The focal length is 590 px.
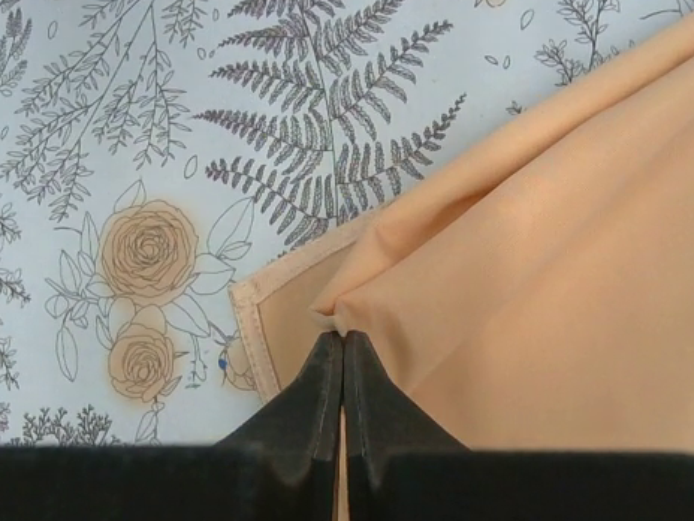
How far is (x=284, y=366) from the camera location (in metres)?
0.20

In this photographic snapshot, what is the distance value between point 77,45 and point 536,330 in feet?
0.69

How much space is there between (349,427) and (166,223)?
0.15 meters

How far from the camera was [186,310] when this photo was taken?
0.21 meters

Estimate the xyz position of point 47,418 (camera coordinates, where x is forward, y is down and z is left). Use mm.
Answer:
(216, 59, 112)

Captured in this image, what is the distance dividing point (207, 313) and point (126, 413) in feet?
0.15

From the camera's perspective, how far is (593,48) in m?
0.21

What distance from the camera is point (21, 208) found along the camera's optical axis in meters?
0.23

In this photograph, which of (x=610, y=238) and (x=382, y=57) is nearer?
(x=610, y=238)

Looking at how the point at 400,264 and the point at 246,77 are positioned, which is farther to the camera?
the point at 246,77

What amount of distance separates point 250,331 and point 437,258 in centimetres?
8.2

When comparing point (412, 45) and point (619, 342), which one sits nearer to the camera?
point (619, 342)

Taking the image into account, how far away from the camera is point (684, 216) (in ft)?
0.59

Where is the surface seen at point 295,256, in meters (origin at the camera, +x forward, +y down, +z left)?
(0.209, -0.001, 0.018)

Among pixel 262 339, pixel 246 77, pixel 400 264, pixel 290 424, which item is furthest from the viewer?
pixel 246 77

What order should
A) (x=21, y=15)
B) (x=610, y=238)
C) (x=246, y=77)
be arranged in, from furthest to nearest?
(x=21, y=15) → (x=246, y=77) → (x=610, y=238)

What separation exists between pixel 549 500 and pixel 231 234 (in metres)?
0.19

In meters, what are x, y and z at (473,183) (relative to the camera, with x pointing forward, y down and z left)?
(0.168, -0.022, -0.036)

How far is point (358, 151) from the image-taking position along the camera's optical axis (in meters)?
0.21

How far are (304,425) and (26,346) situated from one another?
180 mm

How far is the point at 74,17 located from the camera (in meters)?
0.24

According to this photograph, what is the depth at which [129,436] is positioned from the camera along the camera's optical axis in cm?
21.0

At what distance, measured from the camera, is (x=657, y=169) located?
0.18 meters
